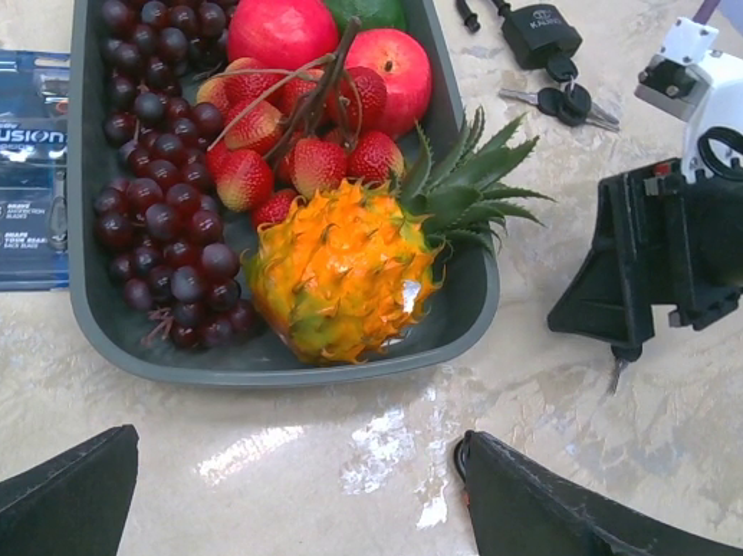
A crop window starts centred on the image; to move it farther from the blue razor pack at (12,240), should it slide right or left?
[1] right [2] left
-> 1
Nudging the blue razor pack at (12,240) so it sits further from the image's vertical centre line means moving it which way, left or right?
[1] left [2] right
-> 1
